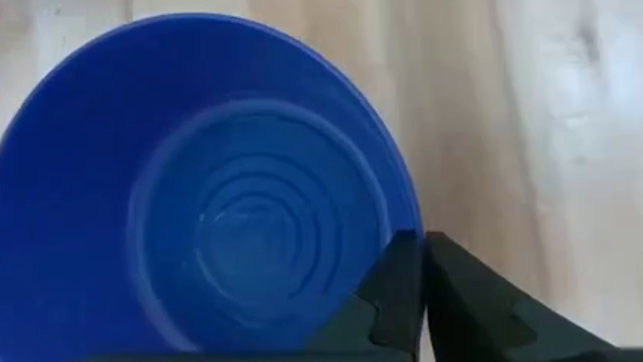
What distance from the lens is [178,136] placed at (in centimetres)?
15.1

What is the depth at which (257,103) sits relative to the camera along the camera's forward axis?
14.5cm

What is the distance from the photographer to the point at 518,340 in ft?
0.194

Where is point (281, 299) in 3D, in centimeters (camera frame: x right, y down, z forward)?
(-1.2, 3.6, 15.2)

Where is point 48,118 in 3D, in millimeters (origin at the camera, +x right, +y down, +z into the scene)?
(-70, -16, 133)

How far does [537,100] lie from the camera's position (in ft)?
0.442

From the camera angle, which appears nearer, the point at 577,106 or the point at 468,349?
the point at 468,349

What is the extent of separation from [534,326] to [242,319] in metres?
0.109

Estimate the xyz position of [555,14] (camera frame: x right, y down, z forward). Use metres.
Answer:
(0.068, -0.049, 0.133)

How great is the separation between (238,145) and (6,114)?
4.06 inches

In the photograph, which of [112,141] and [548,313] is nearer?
[548,313]

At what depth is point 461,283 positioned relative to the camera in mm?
77

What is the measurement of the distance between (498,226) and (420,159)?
3.0 centimetres

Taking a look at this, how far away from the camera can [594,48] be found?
13.0cm

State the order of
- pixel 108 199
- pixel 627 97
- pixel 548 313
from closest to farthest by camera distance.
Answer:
pixel 548 313
pixel 627 97
pixel 108 199

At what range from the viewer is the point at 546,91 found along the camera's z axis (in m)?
0.134

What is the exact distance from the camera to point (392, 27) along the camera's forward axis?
148 millimetres

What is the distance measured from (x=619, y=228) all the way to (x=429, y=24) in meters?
0.081

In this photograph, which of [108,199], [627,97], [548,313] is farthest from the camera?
[108,199]

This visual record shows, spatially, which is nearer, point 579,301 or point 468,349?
point 468,349

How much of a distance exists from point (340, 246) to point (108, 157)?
0.071 m

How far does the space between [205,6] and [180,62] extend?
0.149 ft

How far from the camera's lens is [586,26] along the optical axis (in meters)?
0.130
